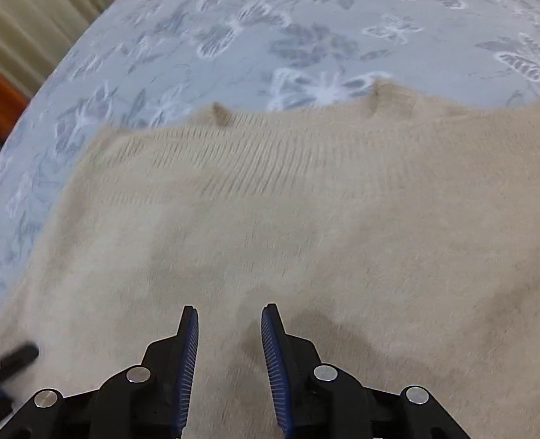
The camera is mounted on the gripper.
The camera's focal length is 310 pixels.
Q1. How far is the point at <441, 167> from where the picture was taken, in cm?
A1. 18.1 centimeters

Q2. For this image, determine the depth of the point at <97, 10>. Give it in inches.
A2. 53.6 inches

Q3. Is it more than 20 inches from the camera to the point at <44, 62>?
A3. yep

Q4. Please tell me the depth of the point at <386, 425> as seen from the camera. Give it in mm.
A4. 65 millimeters

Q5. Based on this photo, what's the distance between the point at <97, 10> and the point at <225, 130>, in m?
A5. 1.934 meters

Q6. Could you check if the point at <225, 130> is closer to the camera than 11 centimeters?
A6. nope

